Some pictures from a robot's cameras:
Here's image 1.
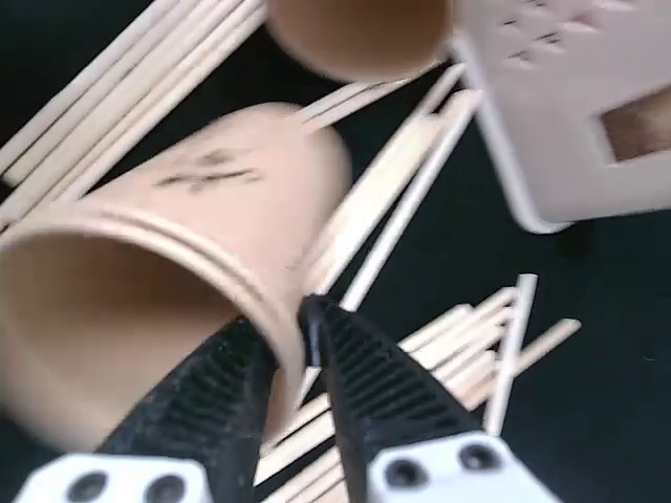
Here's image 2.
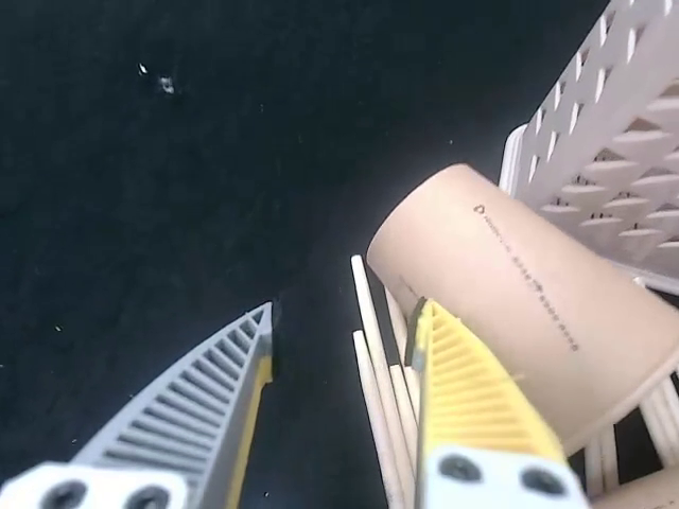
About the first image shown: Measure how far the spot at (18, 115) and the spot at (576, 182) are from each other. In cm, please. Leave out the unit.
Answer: 22.9
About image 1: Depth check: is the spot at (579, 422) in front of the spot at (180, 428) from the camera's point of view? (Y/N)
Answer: N.
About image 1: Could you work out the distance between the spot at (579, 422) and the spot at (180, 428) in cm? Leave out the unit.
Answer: 23.0
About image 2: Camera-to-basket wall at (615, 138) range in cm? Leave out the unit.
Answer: 14.7
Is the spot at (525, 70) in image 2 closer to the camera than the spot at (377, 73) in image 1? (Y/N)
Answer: N.
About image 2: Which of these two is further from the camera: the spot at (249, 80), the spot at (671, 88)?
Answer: spot at (249, 80)
